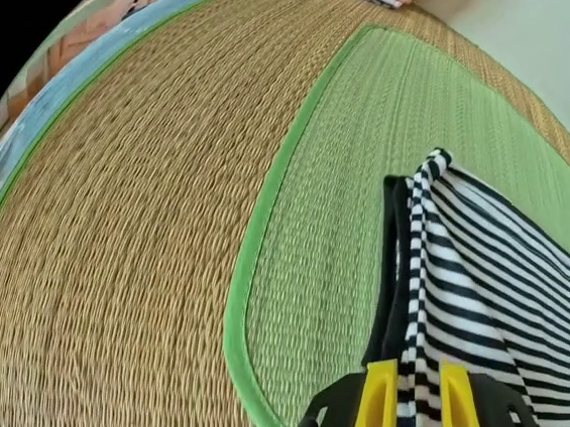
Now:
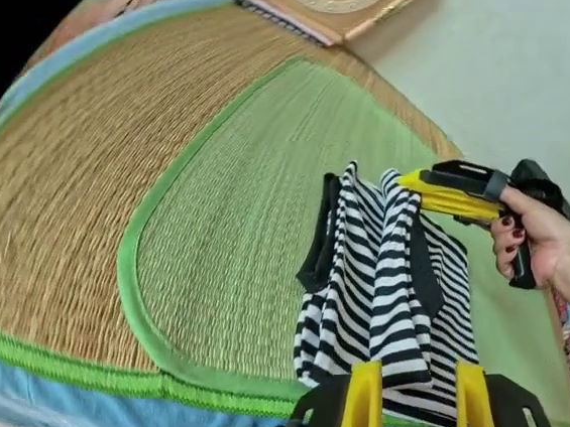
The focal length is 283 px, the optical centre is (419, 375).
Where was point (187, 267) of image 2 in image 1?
[303, 354]
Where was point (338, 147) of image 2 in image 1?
[438, 138]
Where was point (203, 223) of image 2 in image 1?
[308, 289]
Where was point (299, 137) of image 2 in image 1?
[393, 133]
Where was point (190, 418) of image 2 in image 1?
out of view
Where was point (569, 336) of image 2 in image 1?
out of view
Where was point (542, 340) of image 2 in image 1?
out of view
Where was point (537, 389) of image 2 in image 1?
out of view
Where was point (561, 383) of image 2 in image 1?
out of view
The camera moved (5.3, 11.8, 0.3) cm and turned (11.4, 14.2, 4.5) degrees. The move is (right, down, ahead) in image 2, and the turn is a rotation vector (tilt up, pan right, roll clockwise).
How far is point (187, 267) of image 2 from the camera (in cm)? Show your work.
Match in image 1: (303, 354)
Lens distortion: too large to triangulate
Depth by eye ≈ 17.2 cm
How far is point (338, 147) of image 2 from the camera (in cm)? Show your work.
Match in image 1: (438, 138)
Lens distortion: too large to triangulate
Depth by eye ≈ 38.1 cm
